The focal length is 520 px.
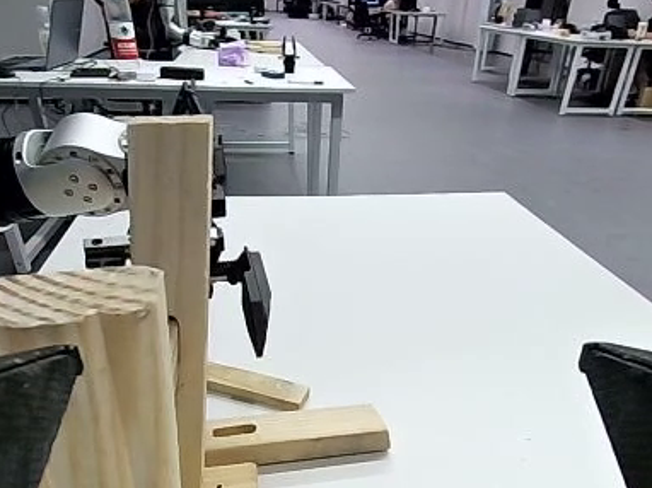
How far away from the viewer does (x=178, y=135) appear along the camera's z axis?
221 millimetres

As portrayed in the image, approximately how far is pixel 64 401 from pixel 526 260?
710mm

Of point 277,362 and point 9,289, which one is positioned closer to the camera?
point 9,289

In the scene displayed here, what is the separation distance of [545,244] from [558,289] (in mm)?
147

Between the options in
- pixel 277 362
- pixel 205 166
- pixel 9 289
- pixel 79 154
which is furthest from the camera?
pixel 277 362

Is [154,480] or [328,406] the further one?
[328,406]

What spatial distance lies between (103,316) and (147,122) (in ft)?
0.338

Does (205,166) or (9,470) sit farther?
(205,166)

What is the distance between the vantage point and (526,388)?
46.2cm

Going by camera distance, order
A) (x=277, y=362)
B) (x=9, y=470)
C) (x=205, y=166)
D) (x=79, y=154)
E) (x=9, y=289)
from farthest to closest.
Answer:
(x=277, y=362)
(x=79, y=154)
(x=205, y=166)
(x=9, y=289)
(x=9, y=470)

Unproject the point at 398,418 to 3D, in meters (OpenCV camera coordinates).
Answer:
(0.061, 0.146, 0.416)

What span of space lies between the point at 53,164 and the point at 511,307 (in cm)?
48.0

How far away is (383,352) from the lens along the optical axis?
20.07 inches

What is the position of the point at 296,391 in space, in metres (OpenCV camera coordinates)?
(-0.025, 0.126, 0.428)

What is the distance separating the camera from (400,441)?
39.2 centimetres

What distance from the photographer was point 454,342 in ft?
1.739

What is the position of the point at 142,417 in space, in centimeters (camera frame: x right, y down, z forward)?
(-6.0, 5.6, 16.0)

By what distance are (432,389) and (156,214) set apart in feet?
1.042

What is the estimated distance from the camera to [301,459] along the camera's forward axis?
0.366 metres

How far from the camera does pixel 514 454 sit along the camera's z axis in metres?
0.382

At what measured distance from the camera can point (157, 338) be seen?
15.4 cm

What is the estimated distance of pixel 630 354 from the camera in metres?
0.084
